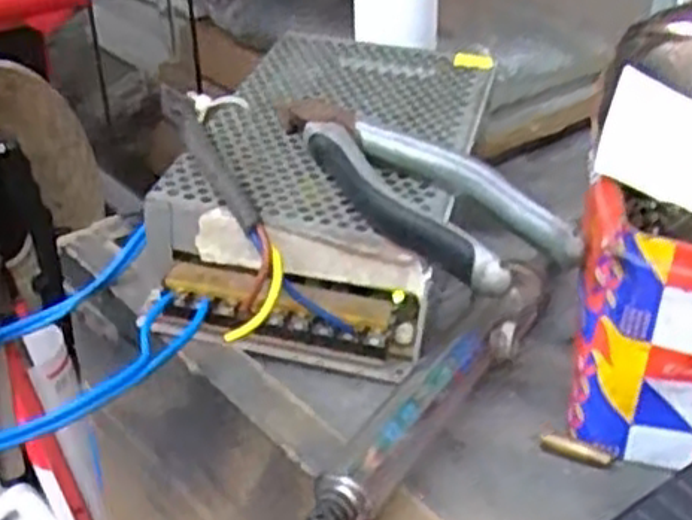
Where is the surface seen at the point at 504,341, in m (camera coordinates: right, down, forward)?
(0.058, 0.030, 0.354)

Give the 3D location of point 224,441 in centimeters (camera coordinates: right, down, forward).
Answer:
(-4.6, 6.9, 36.4)

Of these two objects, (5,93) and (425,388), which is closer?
(425,388)

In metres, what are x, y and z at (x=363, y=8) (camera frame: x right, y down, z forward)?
(0.011, -0.156, 0.604)

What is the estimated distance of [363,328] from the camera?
0.355 meters

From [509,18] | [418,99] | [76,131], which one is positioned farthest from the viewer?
[509,18]

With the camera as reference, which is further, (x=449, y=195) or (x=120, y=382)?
(x=449, y=195)

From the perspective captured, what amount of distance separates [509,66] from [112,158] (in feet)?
1.670

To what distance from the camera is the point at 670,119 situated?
14.29 inches

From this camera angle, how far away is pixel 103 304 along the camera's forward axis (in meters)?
0.407

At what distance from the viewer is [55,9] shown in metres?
0.577

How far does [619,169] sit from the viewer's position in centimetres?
32.8

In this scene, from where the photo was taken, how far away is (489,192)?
35.5 centimetres

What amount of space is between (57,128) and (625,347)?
473 mm

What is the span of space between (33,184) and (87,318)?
24.5 cm

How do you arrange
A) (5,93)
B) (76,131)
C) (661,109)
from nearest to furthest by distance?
(661,109), (5,93), (76,131)

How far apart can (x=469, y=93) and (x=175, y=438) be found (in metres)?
0.208

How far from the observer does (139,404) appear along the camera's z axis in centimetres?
42.3

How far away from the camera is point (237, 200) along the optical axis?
0.360m

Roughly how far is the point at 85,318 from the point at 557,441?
0.736 ft

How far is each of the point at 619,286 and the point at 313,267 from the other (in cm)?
11.0

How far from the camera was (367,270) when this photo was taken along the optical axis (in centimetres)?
35.0

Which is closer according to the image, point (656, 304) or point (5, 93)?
point (656, 304)
